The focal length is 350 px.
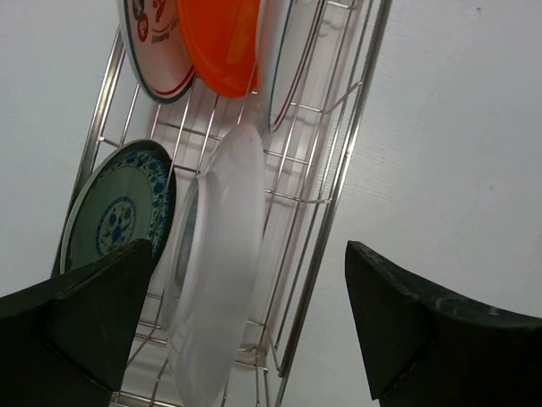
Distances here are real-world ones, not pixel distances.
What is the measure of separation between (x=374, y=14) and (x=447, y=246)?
27.1 cm

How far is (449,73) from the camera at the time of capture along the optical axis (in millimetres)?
400

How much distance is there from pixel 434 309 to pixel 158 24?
0.893 ft

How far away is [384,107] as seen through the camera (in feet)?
1.295

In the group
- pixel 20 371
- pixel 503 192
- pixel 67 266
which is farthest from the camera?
pixel 503 192

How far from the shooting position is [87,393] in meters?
0.093

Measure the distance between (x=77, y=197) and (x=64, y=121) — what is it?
203mm

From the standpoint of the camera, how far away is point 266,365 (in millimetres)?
385

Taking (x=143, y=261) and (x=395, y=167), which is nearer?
(x=143, y=261)

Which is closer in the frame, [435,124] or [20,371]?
[20,371]

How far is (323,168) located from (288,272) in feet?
0.392

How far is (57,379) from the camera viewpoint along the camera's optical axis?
0.080 m

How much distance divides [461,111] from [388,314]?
0.376m

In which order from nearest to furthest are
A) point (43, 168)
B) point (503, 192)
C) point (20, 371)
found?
point (20, 371), point (43, 168), point (503, 192)

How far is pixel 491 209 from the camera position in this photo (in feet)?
1.317

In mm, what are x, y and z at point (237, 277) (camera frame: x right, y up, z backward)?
(-17, -39, -183)

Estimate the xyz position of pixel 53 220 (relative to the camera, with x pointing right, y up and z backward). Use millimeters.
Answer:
(-236, -18, -371)

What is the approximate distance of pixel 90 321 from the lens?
9.5 centimetres

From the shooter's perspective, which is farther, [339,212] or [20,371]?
[339,212]

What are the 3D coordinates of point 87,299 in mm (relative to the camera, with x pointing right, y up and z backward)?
(-50, -26, -94)

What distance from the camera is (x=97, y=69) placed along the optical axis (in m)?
0.374

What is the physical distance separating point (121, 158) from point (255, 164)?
12.7 centimetres

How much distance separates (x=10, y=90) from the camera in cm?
36.9
